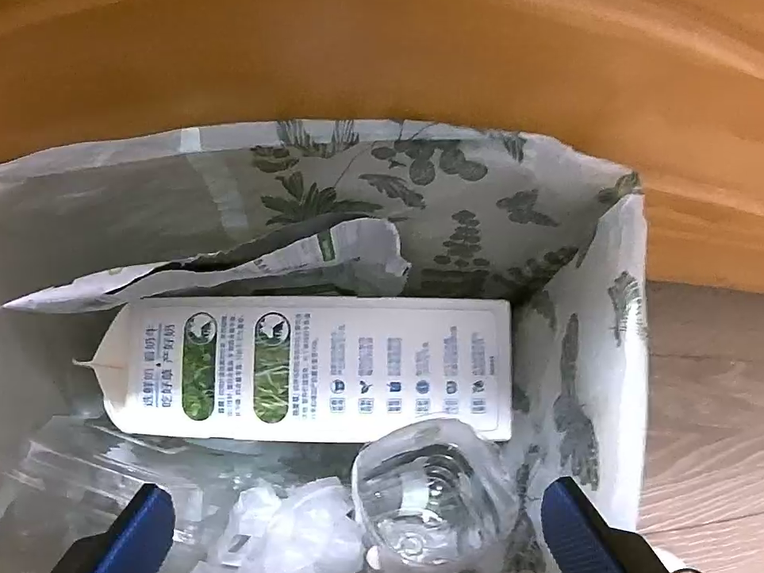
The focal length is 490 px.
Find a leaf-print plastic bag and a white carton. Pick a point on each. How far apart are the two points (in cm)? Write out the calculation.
Leaf-print plastic bag: pixel (497, 215), depth ≈ 17.2 cm
White carton: pixel (293, 369), depth ≈ 21.7 cm
Offset across the image ≈ 9.9 cm
Depth offset = 21.7 - 17.2 = 4.5 cm
Straight-line distance = √(offset across the image² + depth offset²) = √(9.9² + 4.5²) = 10.9 cm
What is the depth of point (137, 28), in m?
0.096
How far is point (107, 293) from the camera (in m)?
0.147
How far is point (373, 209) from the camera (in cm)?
17.3
